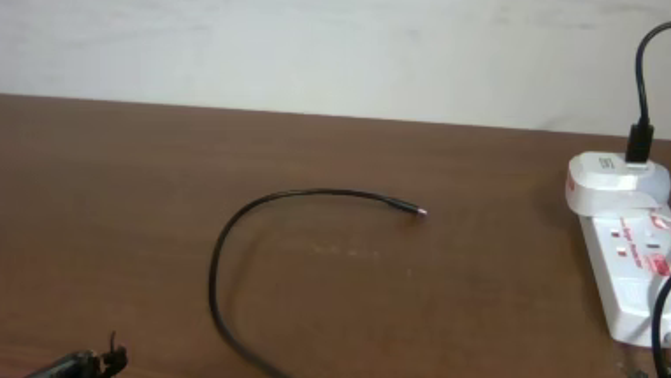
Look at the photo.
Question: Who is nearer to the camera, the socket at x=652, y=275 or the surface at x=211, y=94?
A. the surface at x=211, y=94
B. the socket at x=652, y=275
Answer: B

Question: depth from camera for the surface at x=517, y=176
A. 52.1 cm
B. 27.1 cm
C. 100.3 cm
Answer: A

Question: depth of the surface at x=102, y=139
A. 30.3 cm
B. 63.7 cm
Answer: B

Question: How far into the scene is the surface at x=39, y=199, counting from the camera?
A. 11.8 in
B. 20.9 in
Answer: B

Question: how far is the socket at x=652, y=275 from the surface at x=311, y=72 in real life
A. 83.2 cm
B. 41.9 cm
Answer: B

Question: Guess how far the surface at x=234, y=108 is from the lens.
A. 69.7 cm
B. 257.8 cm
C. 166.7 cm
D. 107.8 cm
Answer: A

